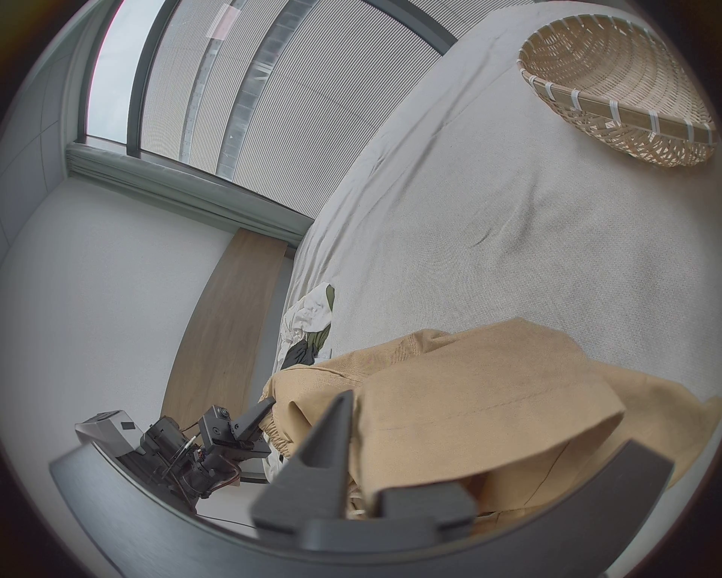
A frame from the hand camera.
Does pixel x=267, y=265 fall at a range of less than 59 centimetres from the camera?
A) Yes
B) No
B)
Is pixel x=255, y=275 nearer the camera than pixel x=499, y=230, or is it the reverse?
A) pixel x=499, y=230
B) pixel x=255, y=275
A)
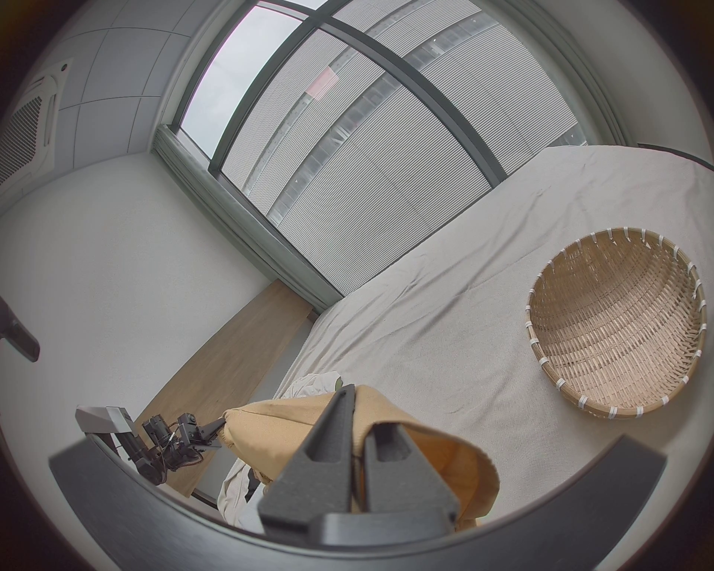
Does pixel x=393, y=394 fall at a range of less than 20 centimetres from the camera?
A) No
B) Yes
A)
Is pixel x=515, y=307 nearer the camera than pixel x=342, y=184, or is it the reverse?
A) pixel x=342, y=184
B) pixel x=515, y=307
B)
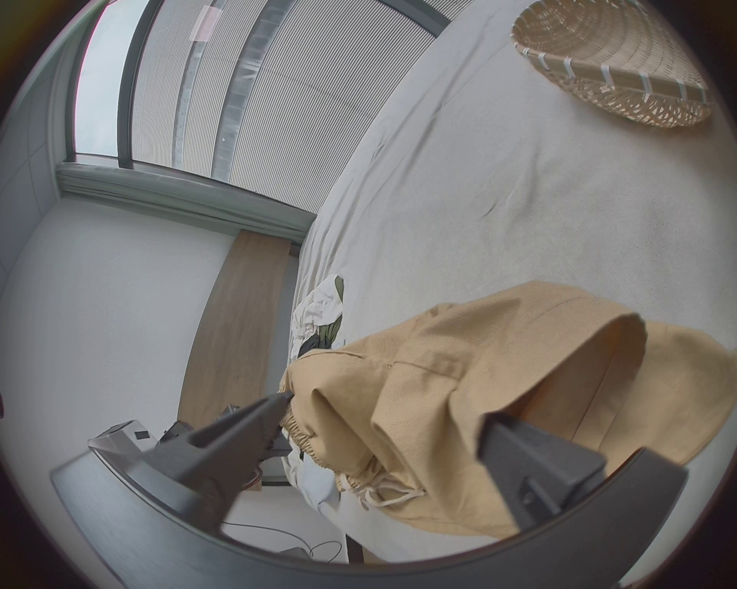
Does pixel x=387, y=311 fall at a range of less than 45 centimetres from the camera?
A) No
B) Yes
B)
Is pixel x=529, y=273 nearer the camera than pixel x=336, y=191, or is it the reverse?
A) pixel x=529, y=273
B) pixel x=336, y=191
A)
